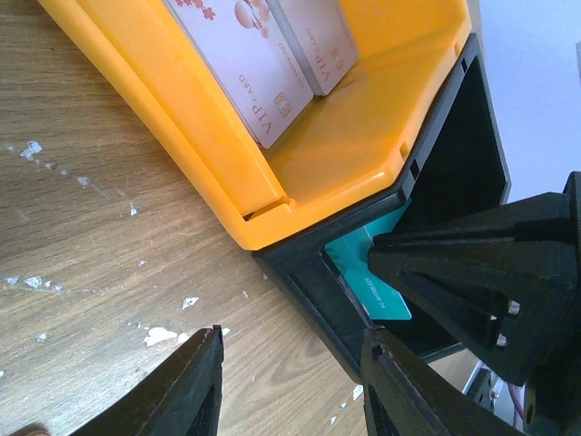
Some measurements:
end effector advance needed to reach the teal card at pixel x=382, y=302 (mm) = 86
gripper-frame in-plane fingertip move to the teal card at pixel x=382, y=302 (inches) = 2.0 to the right; 2.1 down
